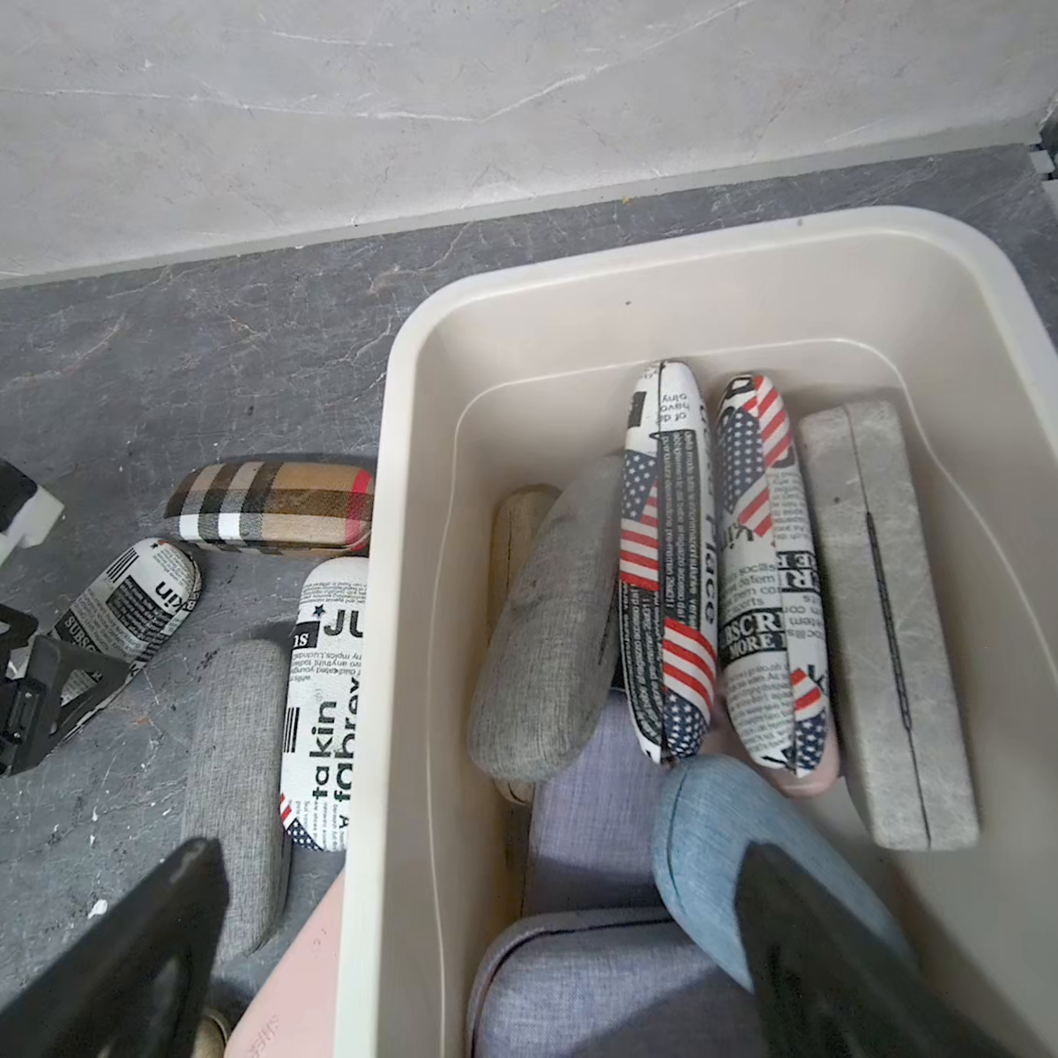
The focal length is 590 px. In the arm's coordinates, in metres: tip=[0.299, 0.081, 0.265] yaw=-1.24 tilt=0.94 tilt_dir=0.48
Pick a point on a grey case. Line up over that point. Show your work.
Grey case: pixel (898, 714)
Going straight down, the gripper lands at: (569, 855)
Gap right in the image ≈ 0.126 m
Gap up in the image ≈ 0.046 m
Image right, in the arm's axes = (cos(yaw), sin(yaw)) = (cos(-1.24), sin(-1.24)) = (0.325, -0.946)
Image up, in the arm's axes = (-sin(yaw), cos(yaw)) = (0.946, 0.325)
Move = gap right * image right + gap up * image up = 0.126 * (0.325, -0.946) + 0.046 * (0.946, 0.325) = (0.084, -0.104) m
New position = tip + move = (0.299, 0.081) + (0.084, -0.104) = (0.383, -0.023) m
Distance to move = sqrt(0.084^2 + (-0.104)^2) = 0.134 m
Lined up before the move (within 0.02 m)? 0.134 >= 0.02, so no
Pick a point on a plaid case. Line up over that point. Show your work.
Plaid case: pixel (275, 509)
Going straight down, the gripper lands at: (569, 855)
Gap right in the image ≈ -0.191 m
Gap up in the image ≈ 0.192 m
Image right, in the arm's axes = (cos(yaw), sin(yaw)) = (cos(-1.24), sin(-1.24)) = (0.325, -0.946)
Image up, in the arm's axes = (-sin(yaw), cos(yaw)) = (0.946, 0.325)
Move = gap right * image right + gap up * image up = -0.191 * (0.325, -0.946) + 0.192 * (0.946, 0.325) = (0.120, 0.243) m
New position = tip + move = (0.299, 0.081) + (0.120, 0.243) = (0.419, 0.324) m
Distance to move = sqrt(0.120^2 + 0.243^2) = 0.271 m
Lined up before the move (within 0.02 m)? 0.271 >= 0.02, so no
